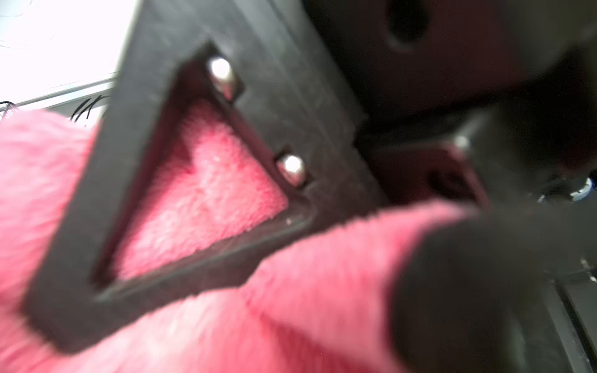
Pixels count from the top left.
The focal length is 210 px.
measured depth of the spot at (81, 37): 49.5 cm
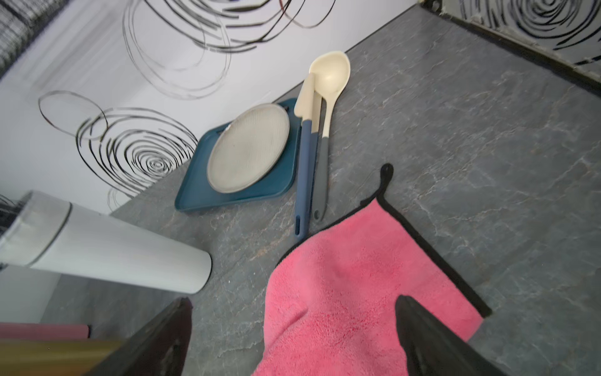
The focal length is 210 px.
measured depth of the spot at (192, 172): 51.7 cm
